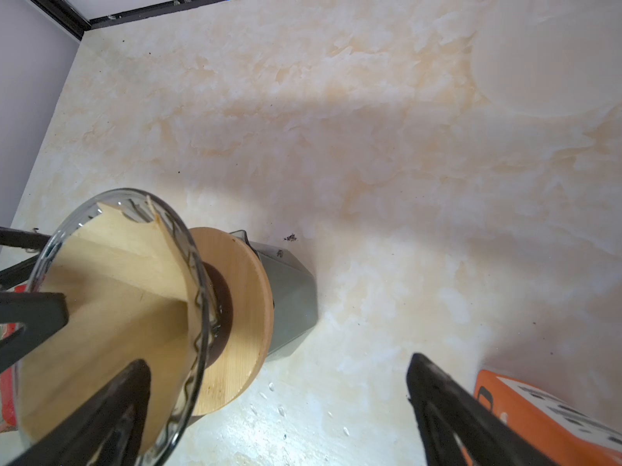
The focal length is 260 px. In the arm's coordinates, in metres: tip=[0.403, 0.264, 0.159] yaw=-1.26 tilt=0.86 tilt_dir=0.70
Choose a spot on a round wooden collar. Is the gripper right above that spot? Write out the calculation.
Round wooden collar: pixel (227, 254)
Spot straight below the gripper: (342, 335)
Gap right in the picture ~ -0.045 m
Gap up in the picture ~ 0.049 m
Picture right, in the arm's axes = (cos(yaw), sin(yaw)) = (cos(-1.26), sin(-1.26)) = (0.306, -0.952)
Picture up, in the arm's axes = (-sin(yaw), cos(yaw)) = (0.952, 0.306)
Move = gap right * picture right + gap up * picture up = -0.045 * (0.306, -0.952) + 0.049 * (0.952, 0.306) = (0.033, 0.058) m
Goal = tip + move = (0.403, 0.264) + (0.033, 0.058) = (0.436, 0.322) m
Length of the move = sqrt(0.033**2 + 0.058**2) = 0.067 m
Lined up (within 0.02 m)? 0.067 >= 0.02, so no
